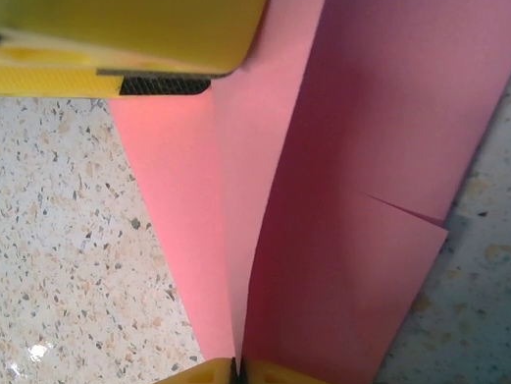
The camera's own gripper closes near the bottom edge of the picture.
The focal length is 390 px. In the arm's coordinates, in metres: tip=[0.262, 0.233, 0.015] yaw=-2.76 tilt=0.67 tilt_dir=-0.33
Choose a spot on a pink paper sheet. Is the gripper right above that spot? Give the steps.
Pink paper sheet: pixel (406, 73)
Where the gripper would land: (254, 366)
Error right in the picture ≈ 0.036 m
Error up in the picture ≈ 0.066 m
Picture right, in the arm's axes = (cos(yaw), sin(yaw)) = (cos(-2.76), sin(-2.76)) = (-0.928, -0.372)
Picture up, in the arm's axes = (-sin(yaw), cos(yaw)) = (0.372, -0.928)
Move = error right × picture right + error up × picture up = 0.036 × (-0.928, -0.372) + 0.066 × (0.372, -0.928) = (-0.009, -0.075) m
Target = tip + move = (0.262, 0.233) + (-0.009, -0.075) = (0.253, 0.158) m
Distance to move = √((-0.009)² + (-0.075)²) = 0.076 m
Lined up (within 0.02 m)? 0.076 ≥ 0.02, so no
